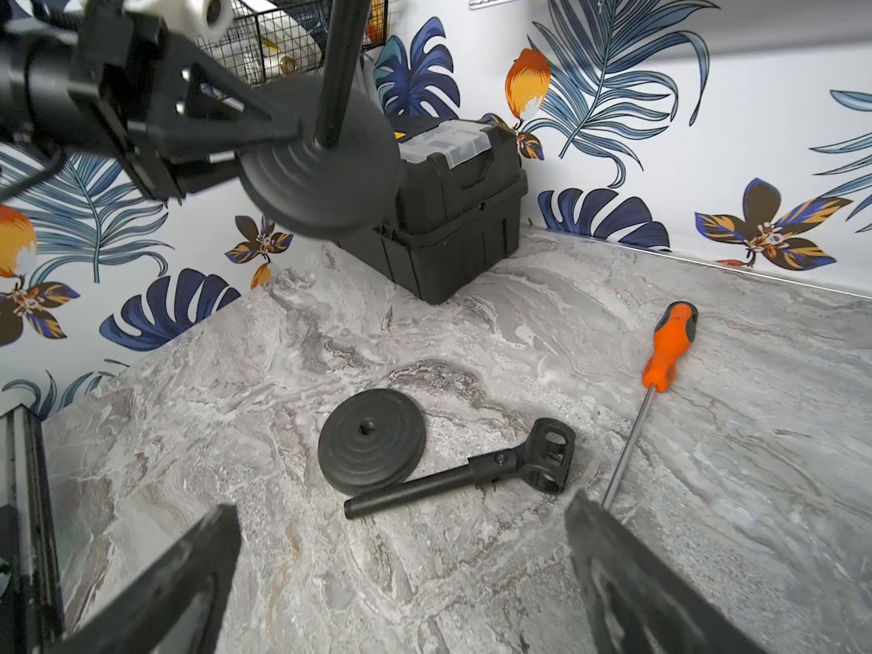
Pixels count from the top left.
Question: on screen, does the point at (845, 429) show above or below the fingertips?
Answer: The point at (845, 429) appears above the fingertips in the photo.

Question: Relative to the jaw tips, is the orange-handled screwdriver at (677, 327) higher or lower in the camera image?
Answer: In the camera image, the orange-handled screwdriver at (677, 327) appears higher than the jaw tips.

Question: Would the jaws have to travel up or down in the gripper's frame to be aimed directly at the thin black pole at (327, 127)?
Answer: For pointing at the thin black pole at (327, 127), the required vertical shift in the gripper's frame is up.

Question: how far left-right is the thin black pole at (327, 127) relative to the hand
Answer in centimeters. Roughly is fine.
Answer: Roughly 5 centimeters to the left.

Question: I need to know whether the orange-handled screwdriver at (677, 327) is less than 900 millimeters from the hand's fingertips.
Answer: yes

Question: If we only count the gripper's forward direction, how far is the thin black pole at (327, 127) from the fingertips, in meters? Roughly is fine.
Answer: Roughly 0.19 meters ahead of the tips.

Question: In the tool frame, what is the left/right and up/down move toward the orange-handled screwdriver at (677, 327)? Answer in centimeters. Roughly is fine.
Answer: Go 27 centimeters to the right and 9 centimeters down.

